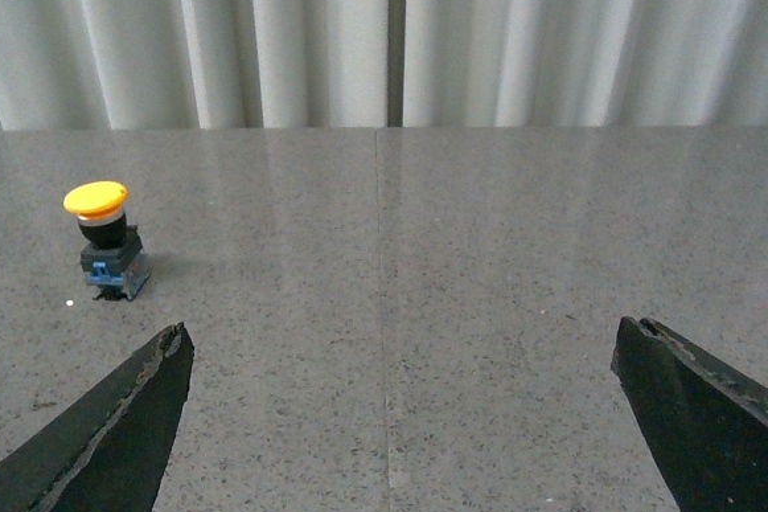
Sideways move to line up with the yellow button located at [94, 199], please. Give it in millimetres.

168 mm left.

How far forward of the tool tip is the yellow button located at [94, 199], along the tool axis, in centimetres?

21.8 cm.

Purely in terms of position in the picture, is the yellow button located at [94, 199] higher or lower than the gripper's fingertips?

Higher.

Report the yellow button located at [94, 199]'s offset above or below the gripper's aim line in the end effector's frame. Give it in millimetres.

86 mm down.

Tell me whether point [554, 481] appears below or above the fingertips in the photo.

Below.

